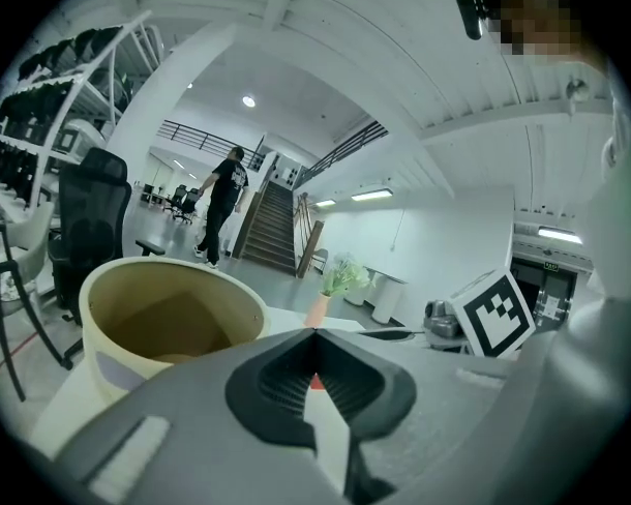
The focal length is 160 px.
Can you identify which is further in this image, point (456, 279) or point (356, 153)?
point (356, 153)

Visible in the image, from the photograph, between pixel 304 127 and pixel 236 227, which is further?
pixel 304 127

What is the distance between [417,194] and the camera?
267.2cm

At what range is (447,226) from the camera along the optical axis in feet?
6.77

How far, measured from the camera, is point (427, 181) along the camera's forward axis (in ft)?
7.67

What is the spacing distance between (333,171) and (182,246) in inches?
136.99

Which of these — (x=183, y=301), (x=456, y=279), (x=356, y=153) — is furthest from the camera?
(x=356, y=153)

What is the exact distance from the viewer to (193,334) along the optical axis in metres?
0.19

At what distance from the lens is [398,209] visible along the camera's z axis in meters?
2.97

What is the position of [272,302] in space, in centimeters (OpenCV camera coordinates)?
(-50.9, 60.0, 177.1)

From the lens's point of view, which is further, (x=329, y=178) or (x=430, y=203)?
(x=329, y=178)

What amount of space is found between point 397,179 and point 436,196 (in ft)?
2.61

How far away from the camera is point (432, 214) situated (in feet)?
7.62

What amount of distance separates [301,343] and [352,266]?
0.41 meters

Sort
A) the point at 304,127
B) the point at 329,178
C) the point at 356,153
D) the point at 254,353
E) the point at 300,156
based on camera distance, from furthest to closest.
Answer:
the point at 300,156 > the point at 304,127 > the point at 329,178 > the point at 356,153 > the point at 254,353

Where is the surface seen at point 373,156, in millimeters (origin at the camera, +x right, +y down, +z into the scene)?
(979, -1595, 2278)

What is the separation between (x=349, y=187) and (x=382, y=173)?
4.052 ft

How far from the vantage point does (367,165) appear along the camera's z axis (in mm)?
2577

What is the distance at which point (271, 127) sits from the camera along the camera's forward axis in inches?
191.39

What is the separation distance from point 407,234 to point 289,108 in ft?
19.57

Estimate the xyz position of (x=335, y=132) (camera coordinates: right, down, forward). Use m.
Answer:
(0.814, -4.722, 5.247)

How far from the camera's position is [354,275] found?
47.6 cm

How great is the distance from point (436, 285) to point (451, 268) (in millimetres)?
337
